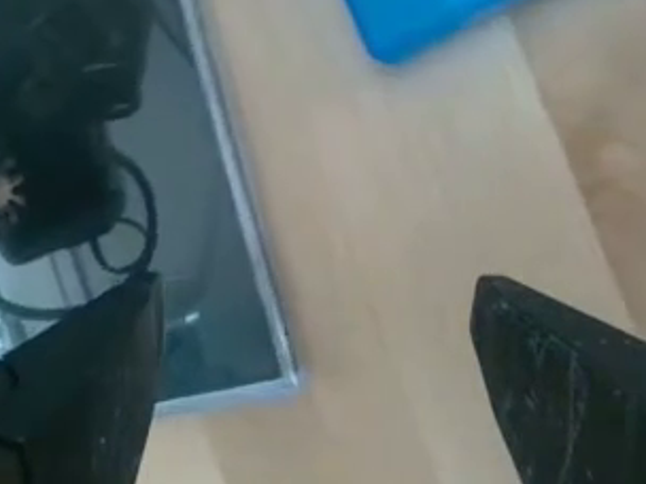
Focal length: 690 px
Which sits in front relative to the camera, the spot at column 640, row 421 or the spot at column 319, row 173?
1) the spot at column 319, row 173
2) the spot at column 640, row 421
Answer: 2
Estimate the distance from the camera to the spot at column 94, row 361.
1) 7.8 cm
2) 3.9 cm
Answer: 1
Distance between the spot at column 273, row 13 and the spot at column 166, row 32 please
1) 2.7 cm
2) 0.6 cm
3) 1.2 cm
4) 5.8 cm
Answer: 1
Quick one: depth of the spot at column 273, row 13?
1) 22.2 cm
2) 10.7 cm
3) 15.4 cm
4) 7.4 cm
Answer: 3
